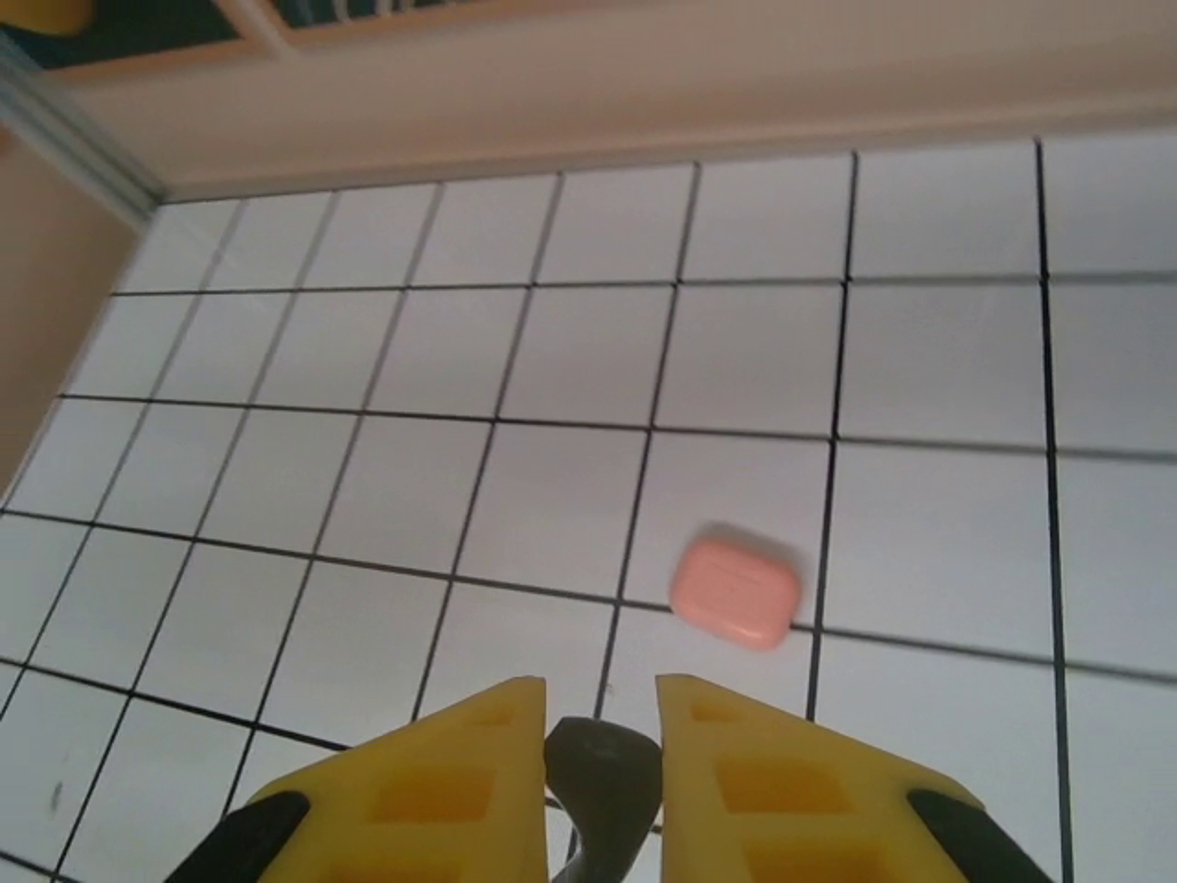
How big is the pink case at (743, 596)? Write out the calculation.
Physical span ≈ 5.6 cm
Opposite edges: (678, 572), (791, 615)
Span in the image = √((791 − 678)² + (615 − 572)²) = 121 px
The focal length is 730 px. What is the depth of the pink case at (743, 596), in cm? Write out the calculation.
Distance = focal length × physical span ÷ span in the image = 730 × 5.6 ÷ 121 = 33.8 cm
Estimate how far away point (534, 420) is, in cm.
44.3
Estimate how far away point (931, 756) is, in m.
0.31
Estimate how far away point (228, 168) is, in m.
0.66
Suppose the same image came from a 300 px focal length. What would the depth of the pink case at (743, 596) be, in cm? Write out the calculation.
Distance = focal length × physical span ÷ span in the image = 300 × 5.6 ÷ 121 = 13.9 cm
